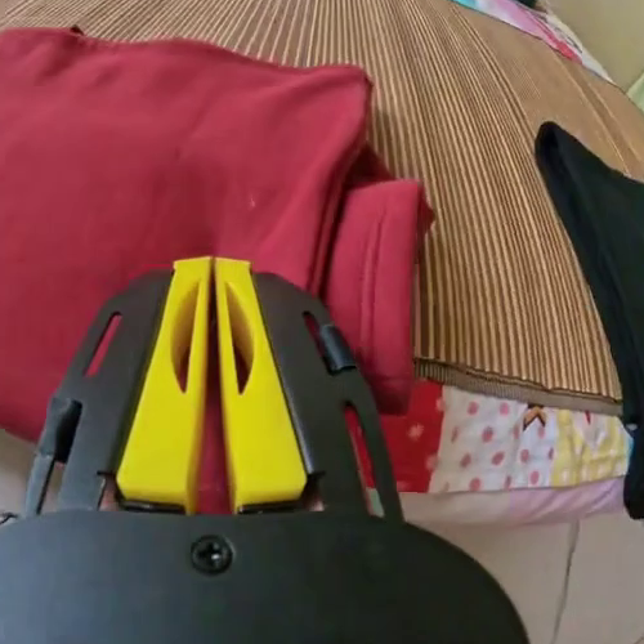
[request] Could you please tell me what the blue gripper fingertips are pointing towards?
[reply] The fingertips are yellow, not blue, and they point towards the red cloth.
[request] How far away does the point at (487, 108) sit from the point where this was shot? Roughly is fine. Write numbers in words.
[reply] Four hundred thirteen millimetres
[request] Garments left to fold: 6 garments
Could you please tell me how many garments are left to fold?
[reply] 6 garments.
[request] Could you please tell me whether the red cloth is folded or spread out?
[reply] The red cloth is folded.
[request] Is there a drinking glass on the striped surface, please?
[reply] No, there isn't.
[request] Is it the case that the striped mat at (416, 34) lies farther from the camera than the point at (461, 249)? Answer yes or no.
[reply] Yes
